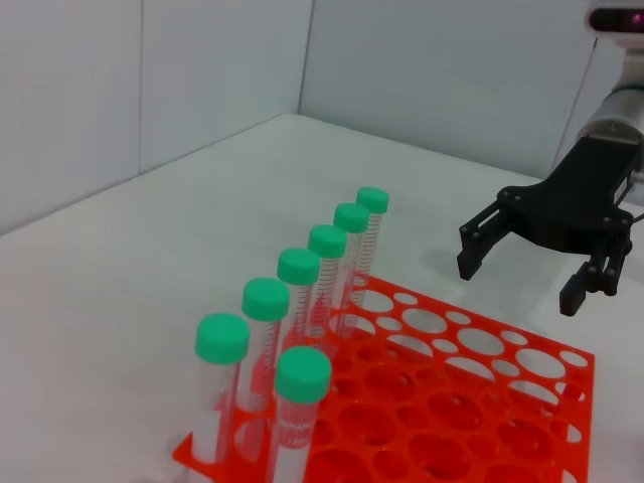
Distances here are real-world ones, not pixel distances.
What is the Euclidean distance between the spot at pixel column 142, row 77 and the spot at pixel column 334, row 248?
Answer:
37.0 cm
How much farther than the spot at pixel column 51, row 137 is the spot at pixel column 142, row 77 from the camera?
Answer:
8.3 cm
Say the depth of the spot at pixel column 350, row 108.
Answer:
93.8 cm
